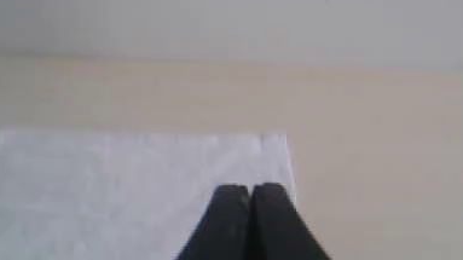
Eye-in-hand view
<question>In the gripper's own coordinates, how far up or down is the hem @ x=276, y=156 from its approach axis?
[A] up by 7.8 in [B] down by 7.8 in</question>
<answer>[B]</answer>
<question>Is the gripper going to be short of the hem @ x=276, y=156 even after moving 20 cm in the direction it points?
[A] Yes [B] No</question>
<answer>[A]</answer>
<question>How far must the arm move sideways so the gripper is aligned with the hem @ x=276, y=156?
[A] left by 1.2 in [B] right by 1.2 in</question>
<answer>[B]</answer>
